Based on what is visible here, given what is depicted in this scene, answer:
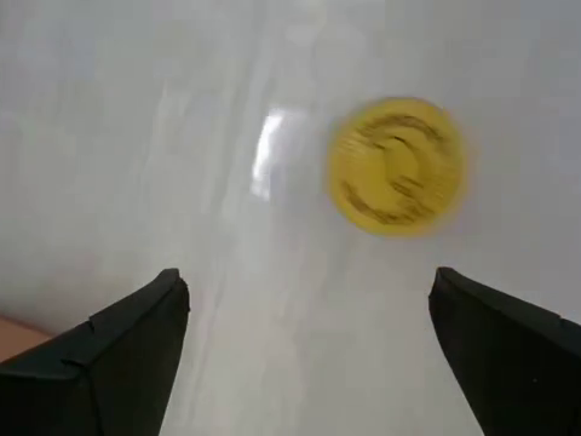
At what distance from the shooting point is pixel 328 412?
276 mm

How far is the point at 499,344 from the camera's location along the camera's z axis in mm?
79

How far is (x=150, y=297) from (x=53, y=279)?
244 mm

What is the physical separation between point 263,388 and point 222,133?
7.05 inches

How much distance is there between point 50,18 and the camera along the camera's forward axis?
0.239 meters

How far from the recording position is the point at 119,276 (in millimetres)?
272

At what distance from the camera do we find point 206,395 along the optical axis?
0.934 feet

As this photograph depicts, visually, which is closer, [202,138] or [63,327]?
[202,138]

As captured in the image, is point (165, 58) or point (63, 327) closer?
point (165, 58)

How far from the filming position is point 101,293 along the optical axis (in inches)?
10.89

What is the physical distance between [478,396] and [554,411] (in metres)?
0.021

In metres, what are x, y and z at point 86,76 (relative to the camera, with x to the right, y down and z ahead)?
(-0.131, -0.091, 0.245)

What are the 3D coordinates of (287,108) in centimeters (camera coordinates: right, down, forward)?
(-0.2, -6.6, 23.6)

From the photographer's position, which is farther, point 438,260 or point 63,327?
point 63,327

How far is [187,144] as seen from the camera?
0.247m

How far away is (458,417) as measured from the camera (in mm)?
267

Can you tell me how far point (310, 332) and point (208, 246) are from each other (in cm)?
9.0

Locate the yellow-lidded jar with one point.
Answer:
[396,166]
